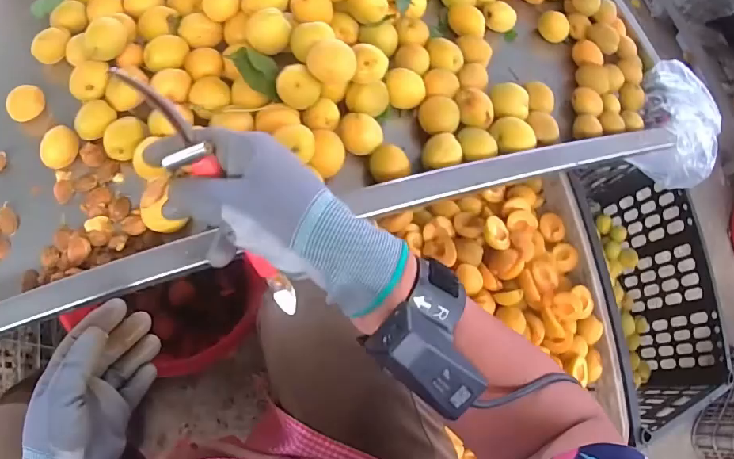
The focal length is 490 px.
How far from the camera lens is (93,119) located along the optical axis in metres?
0.422

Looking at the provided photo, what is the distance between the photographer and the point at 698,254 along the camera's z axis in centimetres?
81.0

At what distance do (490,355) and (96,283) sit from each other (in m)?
0.318

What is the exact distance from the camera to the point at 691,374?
0.840 metres

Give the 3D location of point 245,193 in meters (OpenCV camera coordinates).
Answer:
(-0.065, -0.020, 0.261)

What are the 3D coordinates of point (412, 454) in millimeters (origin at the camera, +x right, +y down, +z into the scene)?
(45, 188, 385)

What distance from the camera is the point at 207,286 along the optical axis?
738mm

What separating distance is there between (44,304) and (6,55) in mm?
344

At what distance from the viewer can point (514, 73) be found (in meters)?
0.611

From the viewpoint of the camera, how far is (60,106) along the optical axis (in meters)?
0.461

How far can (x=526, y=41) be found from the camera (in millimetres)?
642

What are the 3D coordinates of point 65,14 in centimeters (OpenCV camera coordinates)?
(-32.6, -27.0, 45.1)

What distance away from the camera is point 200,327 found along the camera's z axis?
72.3 centimetres

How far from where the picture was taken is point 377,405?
38.6cm
